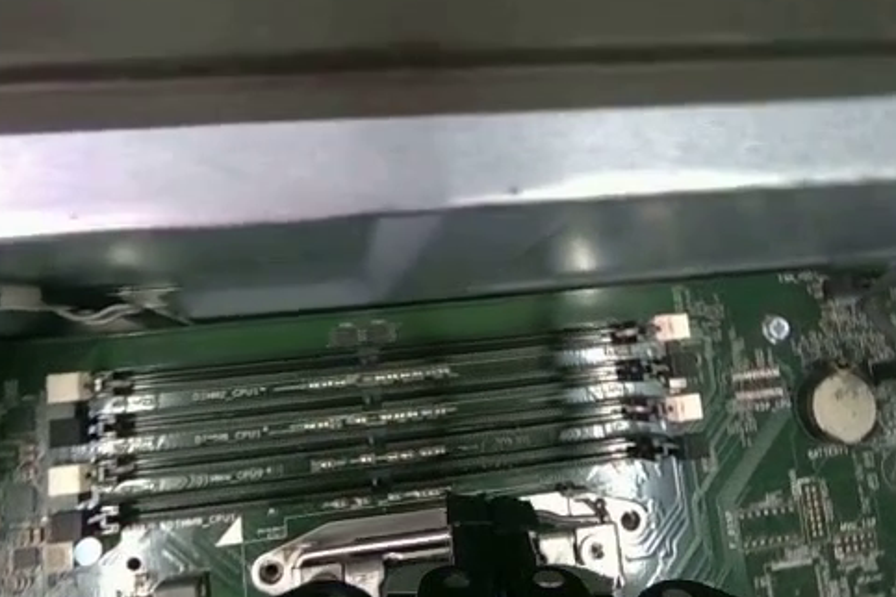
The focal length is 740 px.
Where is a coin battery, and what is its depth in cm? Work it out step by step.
Position in the image: (835, 403)
Endpoints: (798, 391), (876, 417)
Apparent span = sqrt((876 - 798)^2 + (417 - 391)^2) = 82 px
Physical span: about 2.3 cm
Depth = focal length * physical span / apparent span = 740 * 2.3 / 82 = 20.8 cm
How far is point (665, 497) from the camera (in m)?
0.201
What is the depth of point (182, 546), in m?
0.180
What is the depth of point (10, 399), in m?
0.181
